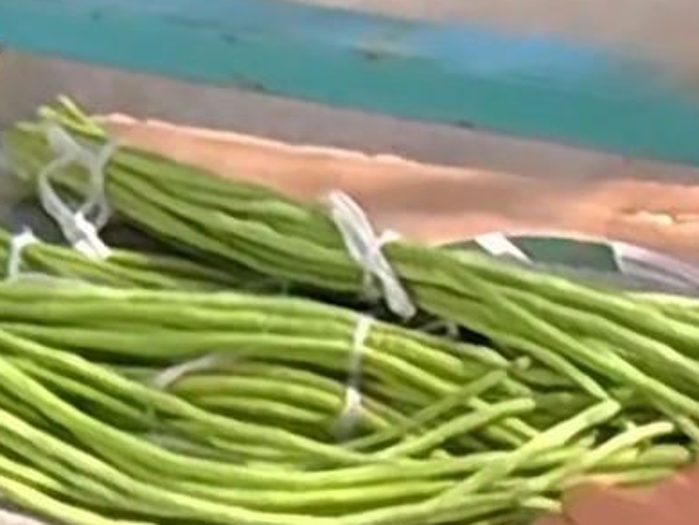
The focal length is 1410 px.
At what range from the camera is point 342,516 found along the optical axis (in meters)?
0.55

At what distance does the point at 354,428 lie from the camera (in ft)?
1.94

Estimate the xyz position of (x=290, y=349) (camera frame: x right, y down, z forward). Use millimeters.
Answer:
(-25, 38, 601)

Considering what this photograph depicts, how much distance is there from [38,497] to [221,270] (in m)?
0.15

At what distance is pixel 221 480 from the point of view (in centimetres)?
56.4

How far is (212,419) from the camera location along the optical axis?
58.7 centimetres

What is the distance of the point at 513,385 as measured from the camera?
0.58m

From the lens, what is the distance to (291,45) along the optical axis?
0.63 m

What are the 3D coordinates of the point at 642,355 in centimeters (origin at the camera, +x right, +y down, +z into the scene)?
(11.9, 3.8, 56.8)

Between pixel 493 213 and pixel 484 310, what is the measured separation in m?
0.17

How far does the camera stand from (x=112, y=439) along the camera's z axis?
0.57 meters

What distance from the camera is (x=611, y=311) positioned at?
0.58 m

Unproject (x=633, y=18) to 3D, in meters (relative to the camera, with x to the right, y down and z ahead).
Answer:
(0.415, -0.354, 2.091)

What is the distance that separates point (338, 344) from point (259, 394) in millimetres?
40

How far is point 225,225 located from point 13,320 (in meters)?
0.11

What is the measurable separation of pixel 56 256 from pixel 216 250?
7.7 cm

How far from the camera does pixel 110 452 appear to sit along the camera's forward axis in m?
0.57
